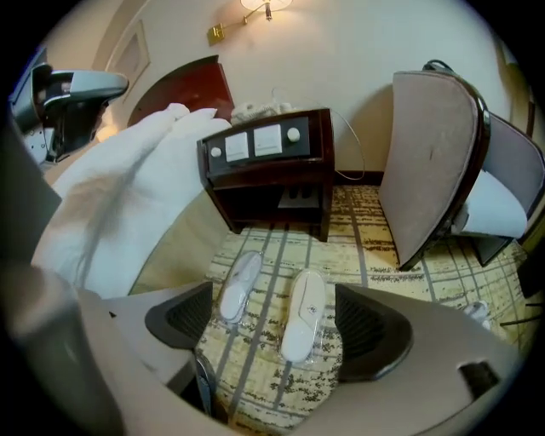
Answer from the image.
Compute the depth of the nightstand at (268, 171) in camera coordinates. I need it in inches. about 16.0 in
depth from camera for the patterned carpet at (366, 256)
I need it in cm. about 46.1 cm
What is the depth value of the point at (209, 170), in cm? about 48.0 cm
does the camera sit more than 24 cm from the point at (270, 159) yes
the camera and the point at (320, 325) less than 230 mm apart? no
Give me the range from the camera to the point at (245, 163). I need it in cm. about 42.0 cm
